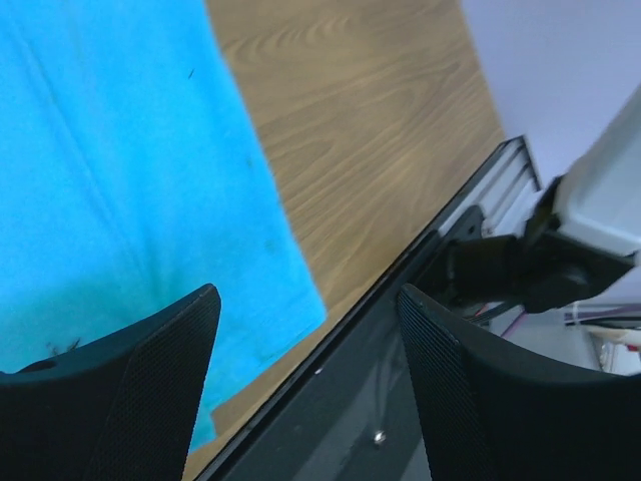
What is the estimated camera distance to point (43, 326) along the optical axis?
16.1cm

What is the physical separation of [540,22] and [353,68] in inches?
12.47

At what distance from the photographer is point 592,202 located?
0.248 m

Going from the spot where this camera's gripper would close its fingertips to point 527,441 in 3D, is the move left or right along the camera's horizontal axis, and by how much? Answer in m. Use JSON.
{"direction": "right", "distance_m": 0.037}

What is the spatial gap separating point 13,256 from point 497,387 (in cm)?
18.0

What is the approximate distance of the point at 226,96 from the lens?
235 millimetres

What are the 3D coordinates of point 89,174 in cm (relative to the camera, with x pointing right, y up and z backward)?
(-10.8, 3.2, -17.9)

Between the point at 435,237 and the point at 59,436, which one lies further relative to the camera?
the point at 435,237

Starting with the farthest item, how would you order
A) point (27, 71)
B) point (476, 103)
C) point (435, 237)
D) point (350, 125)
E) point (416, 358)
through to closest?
point (476, 103) → point (435, 237) → point (350, 125) → point (27, 71) → point (416, 358)

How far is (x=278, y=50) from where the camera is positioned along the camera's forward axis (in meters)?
0.274

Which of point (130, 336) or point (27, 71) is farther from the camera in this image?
point (27, 71)

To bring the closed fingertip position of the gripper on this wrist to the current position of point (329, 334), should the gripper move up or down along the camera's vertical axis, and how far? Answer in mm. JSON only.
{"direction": "down", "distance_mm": 44}

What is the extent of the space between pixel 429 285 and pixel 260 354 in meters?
0.185

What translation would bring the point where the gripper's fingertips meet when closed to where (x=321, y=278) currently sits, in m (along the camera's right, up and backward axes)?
(0.005, -0.004, -0.127)

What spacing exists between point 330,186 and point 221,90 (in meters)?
0.102

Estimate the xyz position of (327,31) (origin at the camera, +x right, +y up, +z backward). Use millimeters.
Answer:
(3, 172, -314)

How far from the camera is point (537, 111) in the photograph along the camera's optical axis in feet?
1.786

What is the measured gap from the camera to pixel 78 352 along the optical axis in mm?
86

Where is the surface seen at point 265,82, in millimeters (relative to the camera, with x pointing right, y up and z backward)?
(-38, 109, -263)

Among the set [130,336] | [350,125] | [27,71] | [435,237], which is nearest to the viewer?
[130,336]

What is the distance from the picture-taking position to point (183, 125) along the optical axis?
0.702 ft

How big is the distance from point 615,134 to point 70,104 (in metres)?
0.296

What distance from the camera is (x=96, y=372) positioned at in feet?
0.236

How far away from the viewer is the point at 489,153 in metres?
0.511

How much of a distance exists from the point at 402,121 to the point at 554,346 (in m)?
0.431

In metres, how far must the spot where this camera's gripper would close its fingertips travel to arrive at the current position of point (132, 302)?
0.092

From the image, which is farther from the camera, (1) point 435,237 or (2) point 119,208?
(1) point 435,237
